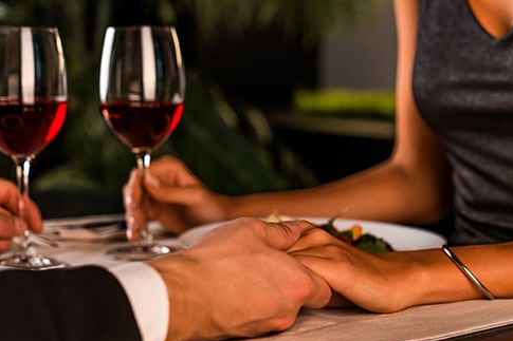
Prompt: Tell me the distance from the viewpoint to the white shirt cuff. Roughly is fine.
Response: ~1040 millimeters

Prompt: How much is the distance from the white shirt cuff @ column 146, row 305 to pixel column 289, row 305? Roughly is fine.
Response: ~132 millimeters

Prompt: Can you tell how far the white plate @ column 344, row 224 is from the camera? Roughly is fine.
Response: ~1493 millimeters

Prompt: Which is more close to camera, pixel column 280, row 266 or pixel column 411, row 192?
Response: pixel column 280, row 266

